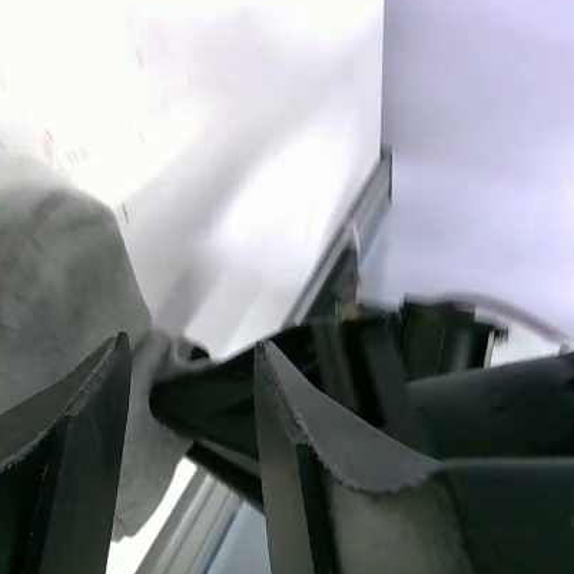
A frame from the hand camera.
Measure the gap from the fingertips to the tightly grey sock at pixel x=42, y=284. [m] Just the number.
0.075

